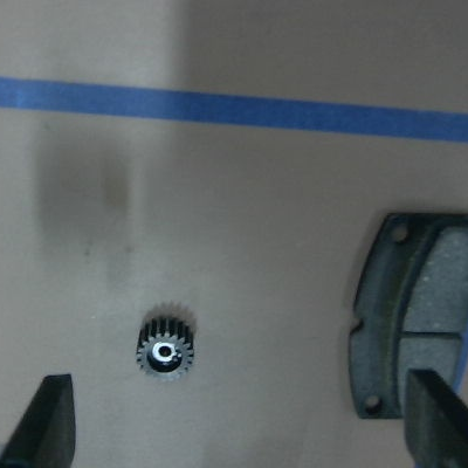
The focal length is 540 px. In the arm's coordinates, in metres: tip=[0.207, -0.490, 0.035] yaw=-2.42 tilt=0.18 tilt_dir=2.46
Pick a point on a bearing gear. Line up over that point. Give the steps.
Bearing gear: at (165, 338)
Spot straight below the gripper: (222, 302)
Offset right in the picture ≈ -0.022 m
Offset up in the picture ≈ -0.008 m
Picture right, in the arm's axes = (cos(yaw), sin(yaw)) = (cos(-2.42), sin(-2.42)) = (-0.751, -0.661)
Picture up, in the arm's axes = (-sin(yaw), cos(yaw)) = (0.661, -0.751)
Move = offset right * picture right + offset up * picture up = -0.022 * (-0.751, -0.661) + (-0.008) * (0.661, -0.751) = (0.011, 0.021) m
Goal = tip + move = (0.207, -0.490) + (0.011, 0.021) = (0.218, -0.469) m
Length of the move = sqrt(0.011^2 + 0.021^2) = 0.024 m
Lined up before the move (within 0.02 m)? 0.024 >= 0.02, so no
